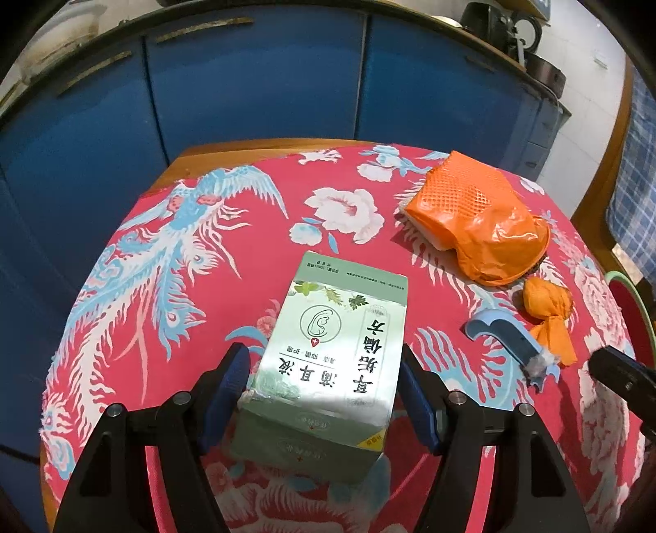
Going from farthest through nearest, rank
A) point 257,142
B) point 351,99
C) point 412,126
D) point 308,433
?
point 412,126, point 351,99, point 257,142, point 308,433

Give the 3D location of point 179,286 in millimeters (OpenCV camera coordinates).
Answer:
(-93, 4, 147)

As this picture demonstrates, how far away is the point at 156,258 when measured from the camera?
0.530ft

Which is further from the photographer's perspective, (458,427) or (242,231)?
(242,231)

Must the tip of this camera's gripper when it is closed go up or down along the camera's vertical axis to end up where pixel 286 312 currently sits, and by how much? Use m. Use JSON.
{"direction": "up", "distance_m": 0.021}

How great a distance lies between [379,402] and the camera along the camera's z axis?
88mm

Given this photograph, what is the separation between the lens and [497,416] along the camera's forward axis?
6.2 centimetres

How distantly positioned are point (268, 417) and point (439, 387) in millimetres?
64

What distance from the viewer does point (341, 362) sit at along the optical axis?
9.7 cm

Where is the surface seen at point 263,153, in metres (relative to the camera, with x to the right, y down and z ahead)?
(-0.069, -0.148, 0.263)

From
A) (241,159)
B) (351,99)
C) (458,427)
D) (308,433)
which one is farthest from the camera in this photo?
(351,99)

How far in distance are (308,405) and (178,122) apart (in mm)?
453

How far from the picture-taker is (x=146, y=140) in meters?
0.303

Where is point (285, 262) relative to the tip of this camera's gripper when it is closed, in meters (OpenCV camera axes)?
(-0.024, -0.047, 0.031)

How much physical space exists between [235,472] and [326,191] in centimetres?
21.2

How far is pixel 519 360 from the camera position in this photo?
0.118 meters

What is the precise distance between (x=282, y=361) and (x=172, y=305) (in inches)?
3.55

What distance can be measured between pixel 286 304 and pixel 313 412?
0.159 ft

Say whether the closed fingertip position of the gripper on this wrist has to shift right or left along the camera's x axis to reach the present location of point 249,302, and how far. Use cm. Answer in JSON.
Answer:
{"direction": "left", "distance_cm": 4.2}

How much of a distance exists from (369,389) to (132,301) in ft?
0.517

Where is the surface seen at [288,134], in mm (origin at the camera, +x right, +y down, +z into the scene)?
(-66, -278, 423)

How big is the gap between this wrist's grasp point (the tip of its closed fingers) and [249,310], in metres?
0.046

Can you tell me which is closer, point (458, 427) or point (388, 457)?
point (458, 427)

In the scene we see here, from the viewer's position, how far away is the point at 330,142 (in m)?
0.287

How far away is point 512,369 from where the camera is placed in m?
0.116

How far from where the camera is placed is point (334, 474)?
0.082 m

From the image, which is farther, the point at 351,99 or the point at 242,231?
the point at 351,99
